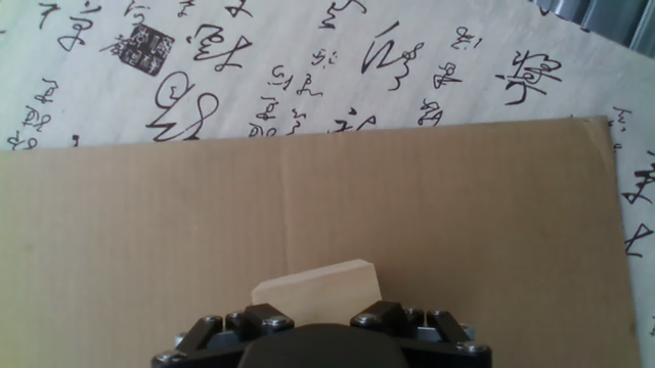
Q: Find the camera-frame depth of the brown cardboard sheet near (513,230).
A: It's 12.2 in away.
